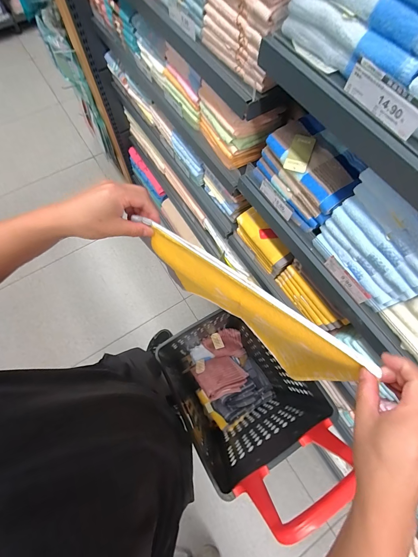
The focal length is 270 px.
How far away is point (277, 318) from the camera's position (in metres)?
0.351

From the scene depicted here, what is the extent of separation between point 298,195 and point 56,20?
141.0cm

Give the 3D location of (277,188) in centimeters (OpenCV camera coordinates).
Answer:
(14.6, -19.4, 58.1)

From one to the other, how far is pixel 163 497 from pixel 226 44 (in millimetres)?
735

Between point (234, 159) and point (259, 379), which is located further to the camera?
point (259, 379)

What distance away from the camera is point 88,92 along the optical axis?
1.405m

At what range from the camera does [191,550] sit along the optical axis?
119.4cm

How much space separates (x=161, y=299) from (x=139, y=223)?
1.283 meters

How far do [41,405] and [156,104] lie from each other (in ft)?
3.486

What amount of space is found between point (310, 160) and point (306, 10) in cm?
21.3

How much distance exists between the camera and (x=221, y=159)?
2.365 ft

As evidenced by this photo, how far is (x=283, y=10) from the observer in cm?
37.7

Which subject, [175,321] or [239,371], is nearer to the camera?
[239,371]

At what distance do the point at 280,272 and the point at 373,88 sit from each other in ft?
1.731

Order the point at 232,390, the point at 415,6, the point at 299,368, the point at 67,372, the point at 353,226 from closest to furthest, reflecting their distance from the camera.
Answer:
the point at 415,6
the point at 67,372
the point at 353,226
the point at 299,368
the point at 232,390

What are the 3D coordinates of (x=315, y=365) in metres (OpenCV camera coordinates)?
(0.178, 0.146, 0.452)

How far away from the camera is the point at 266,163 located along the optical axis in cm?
58.6

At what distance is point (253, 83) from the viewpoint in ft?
1.589

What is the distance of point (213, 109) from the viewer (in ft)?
2.093

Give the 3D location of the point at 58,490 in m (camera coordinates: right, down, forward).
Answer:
(-0.121, 0.169, 0.216)

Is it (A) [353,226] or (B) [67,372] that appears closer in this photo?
(B) [67,372]

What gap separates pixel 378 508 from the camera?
0.785ft

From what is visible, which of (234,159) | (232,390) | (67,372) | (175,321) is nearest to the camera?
(67,372)
